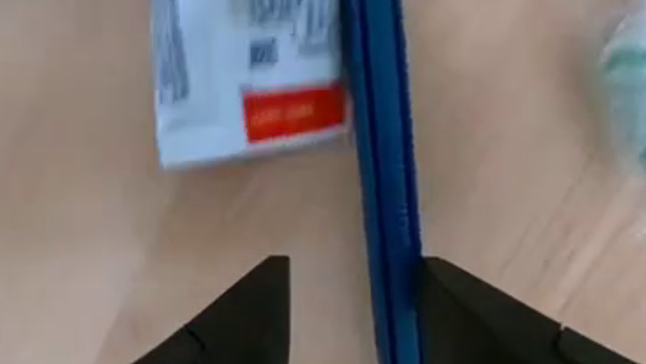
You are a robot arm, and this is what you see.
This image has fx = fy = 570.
Q1. Is pixel x=297, y=145 set back farther from the camera than pixel x=569, y=204?
A1. no

Q2. does pixel x=108, y=75 sit closer to the lens than pixel x=532, y=223 does
A2. yes

Q3. Depth of pixel x=535, y=121 from the viewer?
A3. Roughly 126 millimeters.

Q4. What is the direct line distance between pixel x=108, y=75 and pixel x=433, y=126?
A4. roughly 66 millimeters

Q5. What is the depth value of pixel x=433, y=126?
A5. Pixel x=433, y=126 sits about 122 millimeters away.

Q6. What's the camera depth reading for pixel x=276, y=232?
A6. Around 123 millimeters.

